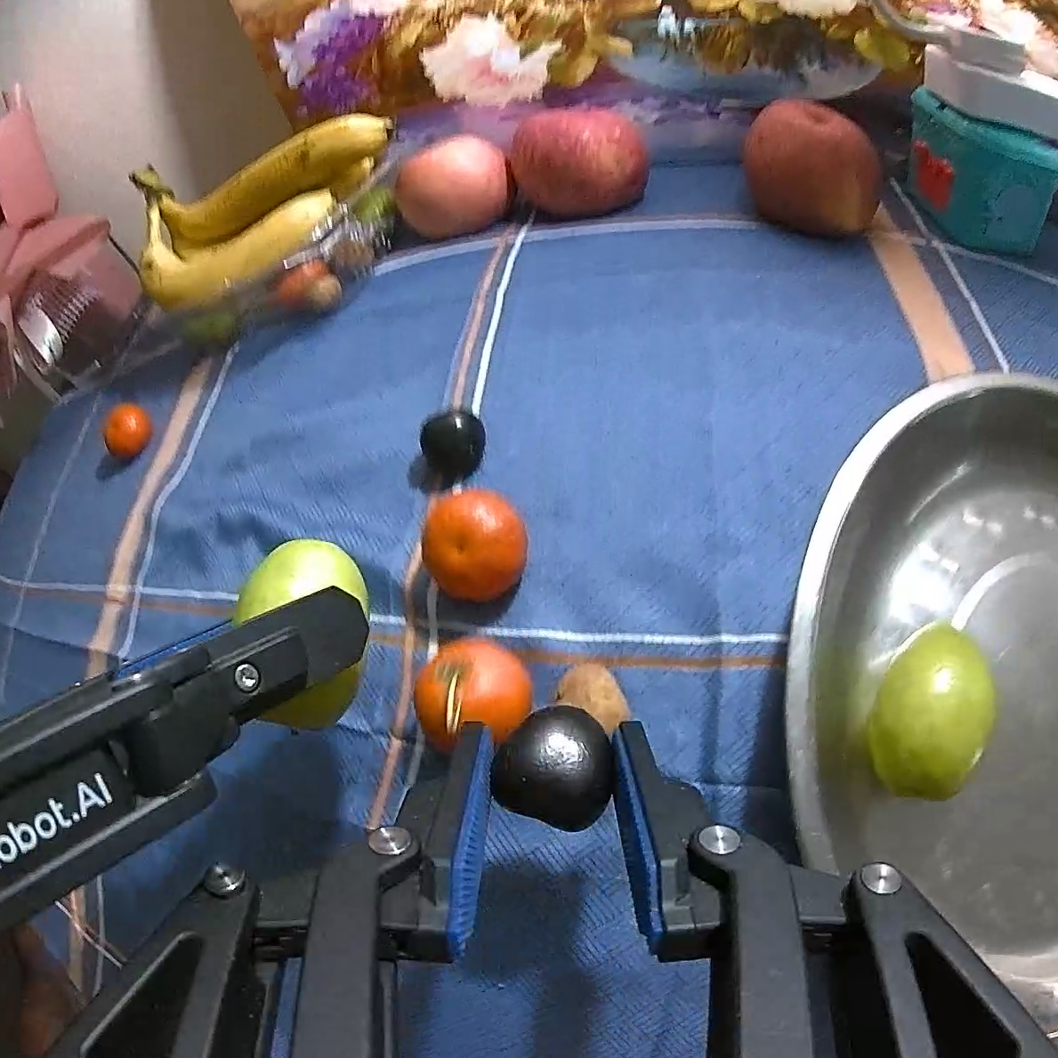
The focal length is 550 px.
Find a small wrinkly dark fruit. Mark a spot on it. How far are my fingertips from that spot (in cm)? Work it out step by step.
Where the fingertips would meet: pixel (550, 748), depth ≈ 12.9 cm
Small wrinkly dark fruit: pixel (451, 438), depth ≈ 20.2 cm
Forward = object depth - fingertip depth = 20.2 - 12.9 = 7.3 cm
Right of the fingertips ≈ -3.7 cm
Down from the fingertips ≈ -9.8 cm
Total distance = √(forward² + right² + down²) = √(7.3² + (-3.7)² + (-9.8)²) = 12.8 cm
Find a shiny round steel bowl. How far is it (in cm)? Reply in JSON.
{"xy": [1000, 506], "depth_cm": 15.1}
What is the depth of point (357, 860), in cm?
7.3
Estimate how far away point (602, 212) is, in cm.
25.0
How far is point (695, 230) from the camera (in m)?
0.23
